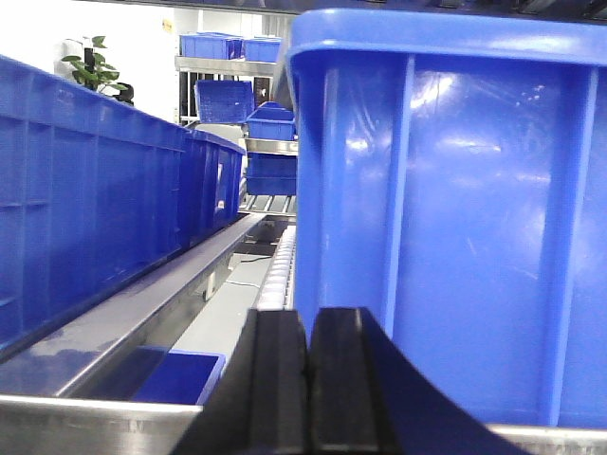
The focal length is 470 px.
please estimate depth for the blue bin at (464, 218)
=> Approx. 20 centimeters.
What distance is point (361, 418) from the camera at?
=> Approx. 7 centimeters.
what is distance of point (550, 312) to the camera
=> Approx. 20 centimeters.
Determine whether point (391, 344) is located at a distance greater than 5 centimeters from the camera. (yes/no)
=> Yes.
